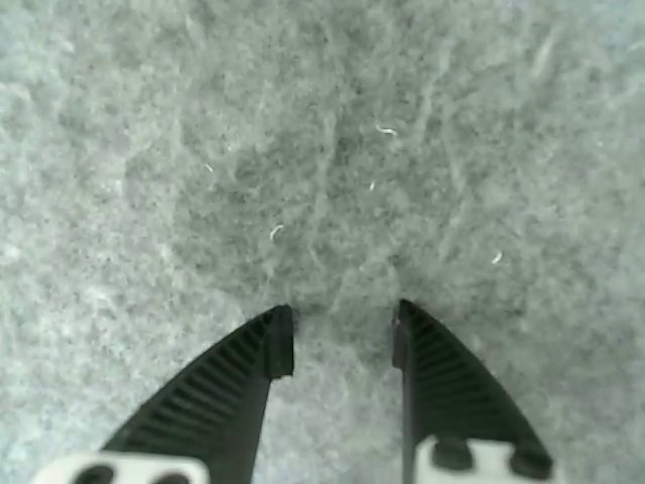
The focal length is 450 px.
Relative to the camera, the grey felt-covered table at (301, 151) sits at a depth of 11 centimeters.
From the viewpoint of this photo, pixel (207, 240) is 11 centimeters away.
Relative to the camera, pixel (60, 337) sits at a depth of 12 centimeters.
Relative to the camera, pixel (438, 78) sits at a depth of 10 centimeters.
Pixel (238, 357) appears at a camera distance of 10 centimeters.
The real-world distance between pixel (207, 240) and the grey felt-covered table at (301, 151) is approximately 3 centimeters.
